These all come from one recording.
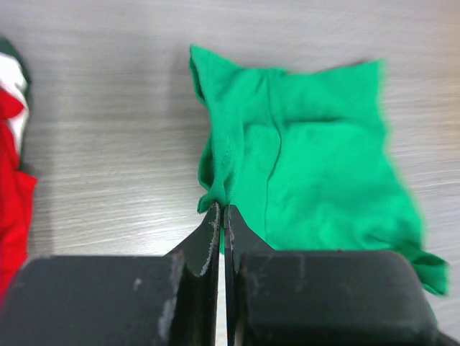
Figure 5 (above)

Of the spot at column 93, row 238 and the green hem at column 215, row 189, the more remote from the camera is the spot at column 93, row 238.
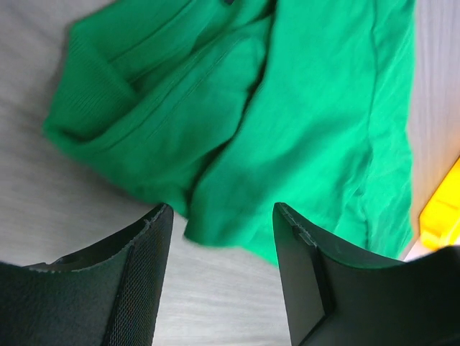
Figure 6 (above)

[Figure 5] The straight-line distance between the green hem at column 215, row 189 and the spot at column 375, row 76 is 29.7 cm.
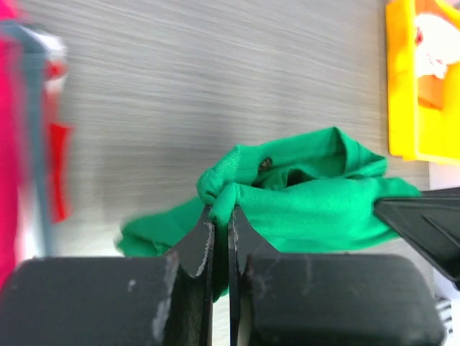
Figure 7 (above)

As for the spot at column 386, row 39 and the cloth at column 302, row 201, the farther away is the spot at column 386, row 39.
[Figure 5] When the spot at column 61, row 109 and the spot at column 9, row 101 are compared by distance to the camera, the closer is the spot at column 9, row 101.
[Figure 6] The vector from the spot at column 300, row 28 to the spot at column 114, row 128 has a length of 11.1 cm.
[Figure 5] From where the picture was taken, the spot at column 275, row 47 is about 31.1 cm away.
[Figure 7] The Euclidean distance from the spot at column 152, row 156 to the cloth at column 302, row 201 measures 25.0 cm.
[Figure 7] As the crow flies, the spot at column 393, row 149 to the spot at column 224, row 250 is 61.2 cm.
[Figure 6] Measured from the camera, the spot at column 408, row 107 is 28.3 cm away.
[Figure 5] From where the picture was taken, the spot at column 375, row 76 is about 34.3 cm away.
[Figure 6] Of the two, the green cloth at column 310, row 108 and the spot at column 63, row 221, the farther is the green cloth at column 310, row 108.
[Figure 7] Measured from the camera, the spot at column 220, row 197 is 13.5 cm away.
